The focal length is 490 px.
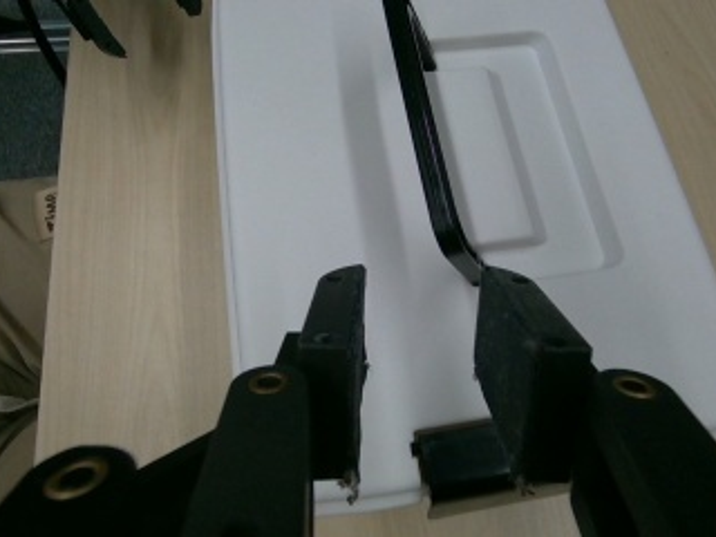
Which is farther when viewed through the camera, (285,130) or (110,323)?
(110,323)

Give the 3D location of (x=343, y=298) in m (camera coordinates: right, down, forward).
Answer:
(-0.003, 0.006, 0.090)

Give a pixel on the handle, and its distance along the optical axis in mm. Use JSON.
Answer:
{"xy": [426, 135], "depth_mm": 145}

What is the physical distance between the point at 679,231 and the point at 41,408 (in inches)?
13.67

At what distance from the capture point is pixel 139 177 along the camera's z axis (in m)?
0.345

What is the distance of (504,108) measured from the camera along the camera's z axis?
0.663 ft

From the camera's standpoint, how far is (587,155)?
0.191 metres

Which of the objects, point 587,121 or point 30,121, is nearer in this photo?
point 587,121

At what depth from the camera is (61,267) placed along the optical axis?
0.325 meters

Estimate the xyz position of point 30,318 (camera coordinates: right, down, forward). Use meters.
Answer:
(-0.275, 0.042, 0.415)

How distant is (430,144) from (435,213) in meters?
0.021

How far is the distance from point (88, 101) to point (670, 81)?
44.9 centimetres

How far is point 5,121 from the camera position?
109.9 cm

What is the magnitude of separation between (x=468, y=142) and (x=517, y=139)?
2.2 centimetres

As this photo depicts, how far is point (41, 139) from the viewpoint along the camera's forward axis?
1.088 m

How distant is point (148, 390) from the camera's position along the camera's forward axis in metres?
0.300

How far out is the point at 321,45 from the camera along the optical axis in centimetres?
20.1

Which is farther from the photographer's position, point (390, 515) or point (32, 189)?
point (32, 189)
